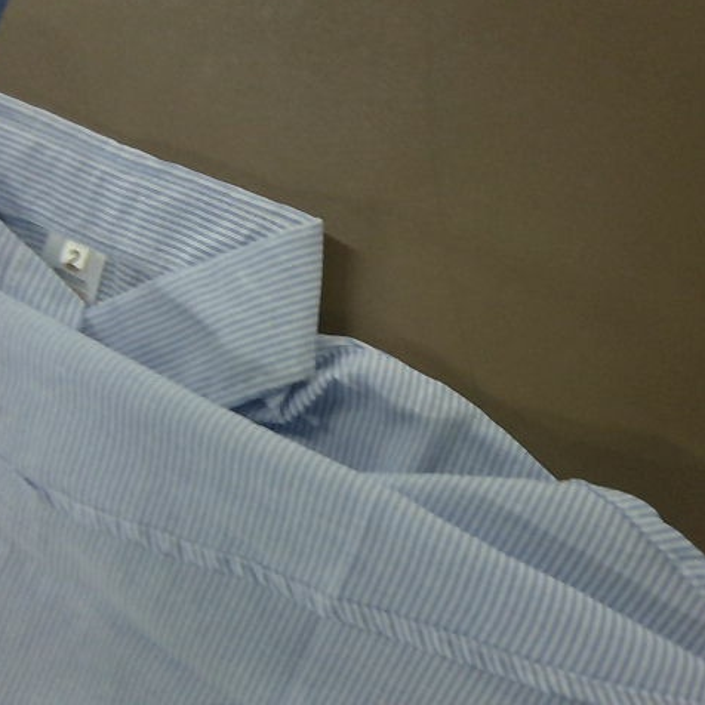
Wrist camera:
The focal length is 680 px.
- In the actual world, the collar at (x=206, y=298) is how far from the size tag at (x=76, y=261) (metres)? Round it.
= 0.06
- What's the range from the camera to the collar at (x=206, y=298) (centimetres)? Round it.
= 21
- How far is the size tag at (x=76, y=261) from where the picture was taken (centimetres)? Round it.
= 23
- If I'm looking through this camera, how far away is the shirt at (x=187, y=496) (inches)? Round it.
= 8
